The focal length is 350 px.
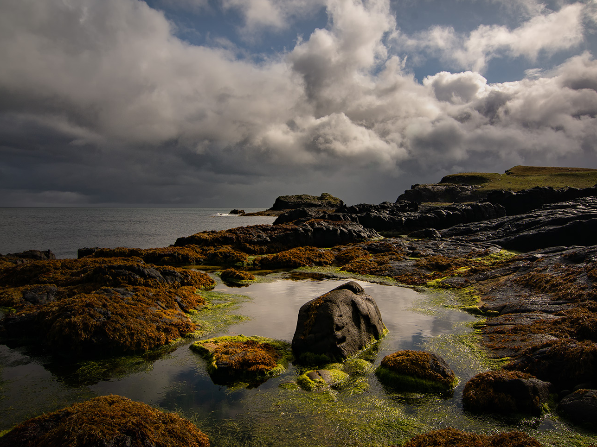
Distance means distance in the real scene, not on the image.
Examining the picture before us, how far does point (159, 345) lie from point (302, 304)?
653 cm

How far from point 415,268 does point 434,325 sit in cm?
1023

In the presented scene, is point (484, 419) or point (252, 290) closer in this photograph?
point (484, 419)

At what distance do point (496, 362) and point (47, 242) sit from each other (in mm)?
49736

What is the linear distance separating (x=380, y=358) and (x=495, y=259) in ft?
61.9

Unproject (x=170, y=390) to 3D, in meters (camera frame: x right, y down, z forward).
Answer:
(-3.01, 3.92, 8.06)

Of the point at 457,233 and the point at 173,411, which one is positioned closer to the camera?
the point at 173,411

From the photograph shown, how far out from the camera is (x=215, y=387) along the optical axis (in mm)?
8214

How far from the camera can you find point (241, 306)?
15.6 meters

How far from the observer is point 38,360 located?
9.51 metres

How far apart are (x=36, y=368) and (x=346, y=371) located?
8.20 metres

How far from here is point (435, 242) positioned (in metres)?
30.6

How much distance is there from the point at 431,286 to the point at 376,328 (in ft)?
29.9

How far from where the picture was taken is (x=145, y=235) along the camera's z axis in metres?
52.2

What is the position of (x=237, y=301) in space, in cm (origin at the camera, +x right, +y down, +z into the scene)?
(-291, 374, 1652)

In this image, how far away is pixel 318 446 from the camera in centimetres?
623

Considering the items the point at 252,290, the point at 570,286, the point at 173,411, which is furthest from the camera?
the point at 252,290

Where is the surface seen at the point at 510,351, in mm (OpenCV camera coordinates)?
(6071, 3709, 10109)

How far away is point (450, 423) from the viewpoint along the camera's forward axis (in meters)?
6.94

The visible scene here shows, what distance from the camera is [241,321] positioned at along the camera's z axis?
13.4 metres

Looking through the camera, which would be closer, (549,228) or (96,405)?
(96,405)

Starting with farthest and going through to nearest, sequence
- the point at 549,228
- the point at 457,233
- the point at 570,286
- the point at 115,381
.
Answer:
the point at 457,233 > the point at 549,228 > the point at 570,286 > the point at 115,381

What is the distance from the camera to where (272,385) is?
332 inches
